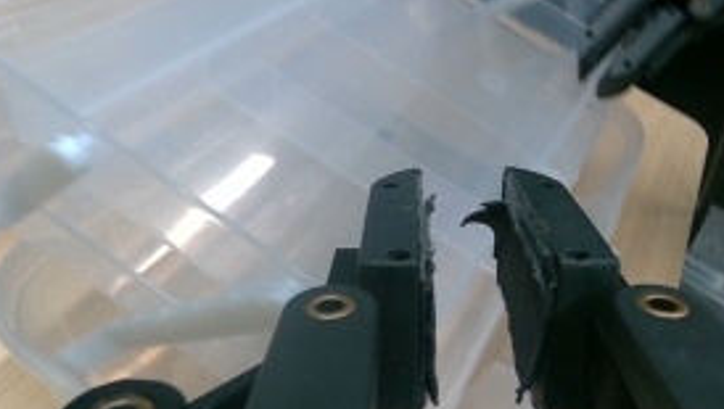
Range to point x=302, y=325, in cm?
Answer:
7.1
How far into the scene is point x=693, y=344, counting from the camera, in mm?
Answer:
63
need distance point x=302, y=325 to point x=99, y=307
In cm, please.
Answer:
27.0
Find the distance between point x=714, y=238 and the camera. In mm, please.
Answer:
1406
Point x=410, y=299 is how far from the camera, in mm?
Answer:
79
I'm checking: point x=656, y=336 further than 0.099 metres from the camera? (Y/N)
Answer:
N.
